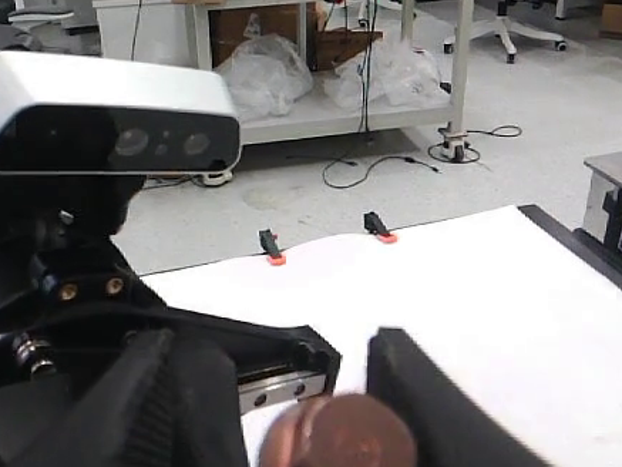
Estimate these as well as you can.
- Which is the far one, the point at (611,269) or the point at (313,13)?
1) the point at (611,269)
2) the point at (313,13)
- 2
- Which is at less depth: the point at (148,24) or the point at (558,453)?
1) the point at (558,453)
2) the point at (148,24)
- 1
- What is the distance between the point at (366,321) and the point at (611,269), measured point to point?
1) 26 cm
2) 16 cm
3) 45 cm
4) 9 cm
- 1
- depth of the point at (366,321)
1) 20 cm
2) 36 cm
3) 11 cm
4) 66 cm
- 4
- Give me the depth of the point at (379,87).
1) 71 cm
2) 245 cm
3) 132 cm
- 2
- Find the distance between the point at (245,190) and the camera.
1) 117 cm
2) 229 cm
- 2
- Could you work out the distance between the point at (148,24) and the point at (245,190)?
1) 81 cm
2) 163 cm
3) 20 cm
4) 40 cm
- 1
